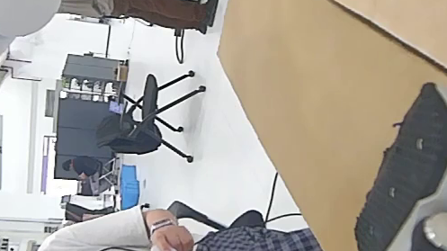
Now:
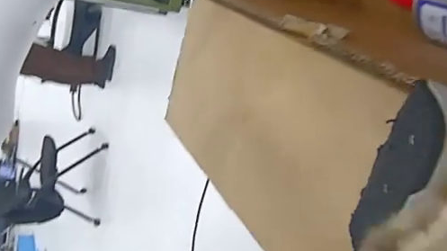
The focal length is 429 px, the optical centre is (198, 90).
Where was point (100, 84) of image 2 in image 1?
[202, 29]
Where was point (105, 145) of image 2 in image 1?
[202, 88]
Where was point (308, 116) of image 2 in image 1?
[298, 44]
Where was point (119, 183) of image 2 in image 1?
[212, 125]
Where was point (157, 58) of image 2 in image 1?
hidden
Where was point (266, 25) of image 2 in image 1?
out of view
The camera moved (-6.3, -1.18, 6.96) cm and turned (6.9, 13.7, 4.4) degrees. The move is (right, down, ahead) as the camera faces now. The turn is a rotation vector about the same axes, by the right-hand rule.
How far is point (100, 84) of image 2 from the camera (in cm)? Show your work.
Same point in image 1: (202, 29)
Lens distortion: small
Corrected for the turn = (202, 29) rotated by (-6.9, -13.7, -4.4) degrees = (95, 84)
Disparity in x = 95 − 100 = -5 px, too small to triangulate
Depth by eye ≈ 307.0 cm
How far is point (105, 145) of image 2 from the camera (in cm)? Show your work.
Same point in image 1: (202, 88)
Lens distortion: small
Corrected for the turn = (202, 88) rotated by (-6.9, -13.7, -4.4) degrees = (99, 144)
Disparity in x = 99 − 105 = -6 px, too small to triangulate
Depth by eye ≈ 311.8 cm
